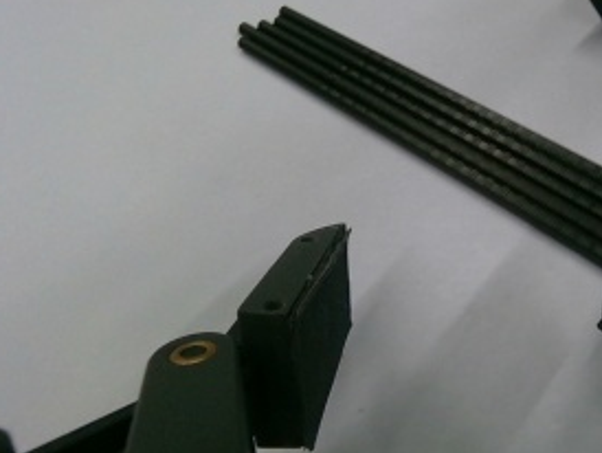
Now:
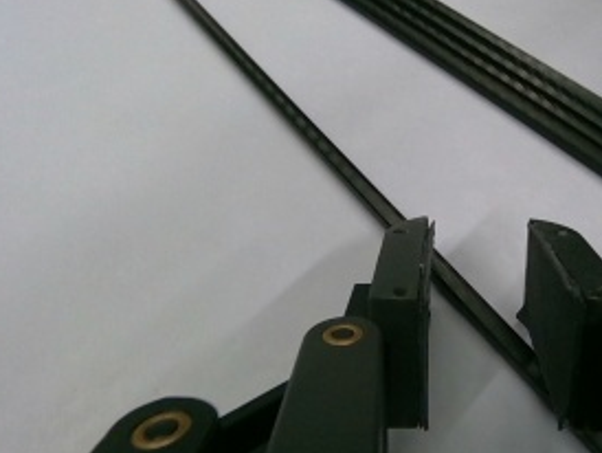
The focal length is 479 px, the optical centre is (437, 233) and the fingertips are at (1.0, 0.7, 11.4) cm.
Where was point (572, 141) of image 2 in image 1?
[524, 190]
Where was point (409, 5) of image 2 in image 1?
[356, 63]
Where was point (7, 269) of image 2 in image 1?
out of view
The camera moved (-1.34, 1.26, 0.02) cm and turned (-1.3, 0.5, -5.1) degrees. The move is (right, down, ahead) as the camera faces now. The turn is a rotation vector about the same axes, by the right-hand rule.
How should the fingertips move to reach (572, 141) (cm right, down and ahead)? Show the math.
In image 1: (524, 190)
Lens distortion: small
Without the rotation = (524, 190) rotated by (1.3, -0.5, 5.1) degrees = (524, 187)
Disparity in x = 524 − 572 = -48 px
Pixels from centre = 524 − 437 = 87 px
Depth = (focal length × move right − pixels from centre × move ahead) / disparity = (479 × (-1.34) − 87 × 0.02) / (-48) = (-641.86 − 1.74) / (-48) = -643.6 / (-48) = 13.4 cm
Right of the camera = (x − centre x) × depth / focal length = (572 − 437) × 13.4 / 479 = 3.8 cm
Down from the camera = (y − centre y) × depth / focal length = (141 − 233) × 13.4 / 479 = -2.6 cm
From the fingertips = (right, down, depth) − fingertips = (3.8, -2.6, 13.4) − (1.0, 0.7, 11.4) = (2.8, -3.3, 2.0) cm
Would closing now pinch that exact spot? no
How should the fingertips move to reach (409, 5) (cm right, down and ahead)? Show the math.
In image 1: (356, 63)
Lens distortion: small
Without the rotation = (356, 63) rotated by (1.3, -0.5, 5.1) degrees = (367, 44)
Disparity in x = 367 − 409 = -42 px
Pixels from centre = 367 − 437 = -70 px
Depth = (focal length × move right − pixels from centre × move ahead) / disparity = (479 × (-1.34) − (-70) × 0.02) / (-42) = (-641.86 − (-1.4)) / (-42) = -640.46 / (-42) = 15.2 cm
Right of the camera = (x − centre x) × depth / focal length = (409 − 437) × 15.2 / 479 = -0.9 cm
Down from the camera = (y − centre y) × depth / focal length = (5 − 233) × 15.2 / 479 = -7.2 cm
From the fingertips = (right, down, depth) − fingertips = (-0.9, -7.2, 15.2) − (1.0, 0.7, 11.4) = (-1.9, -7.9, 3.8) cm
Would closing now pinch that exact spot? no
